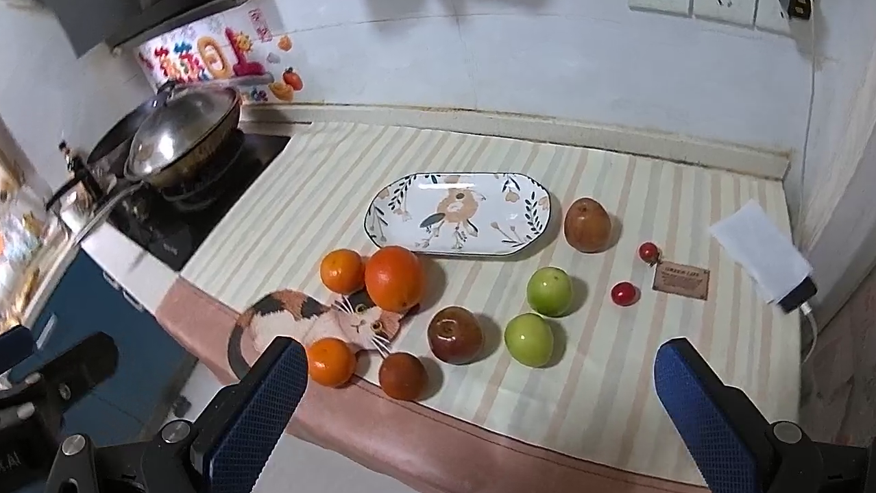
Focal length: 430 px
Would 'it's to the left of the wok' be a correct hint for locating the power bank in this photo?
No
Suppose the picture is mirrored left-to-right. Is the power bank then to the right or left of the wok?
Left
